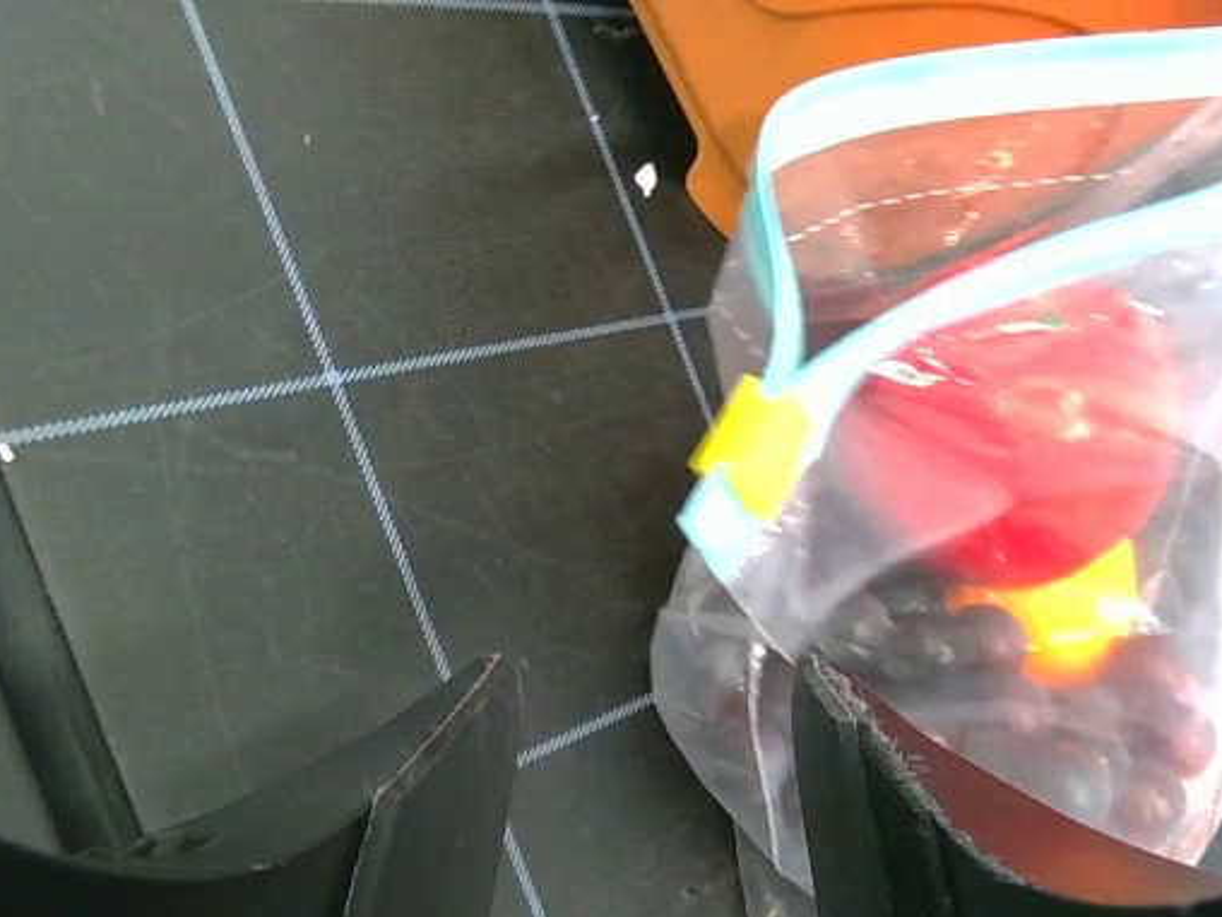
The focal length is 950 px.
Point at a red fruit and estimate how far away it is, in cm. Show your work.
Pixel: (1011, 446)
Opposite edges: (864, 500), (1178, 392)
Size in pixels = √((1178 - 864)² + (500 - 392)²) = 332 px
Actual size ≈ 8.3 cm
Depth = focal length · actual size / size in pixels = 950 · 8.3 / 332 = 23.8 cm
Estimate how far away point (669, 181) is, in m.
0.304
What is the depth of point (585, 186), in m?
0.285
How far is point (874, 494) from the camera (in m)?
0.220
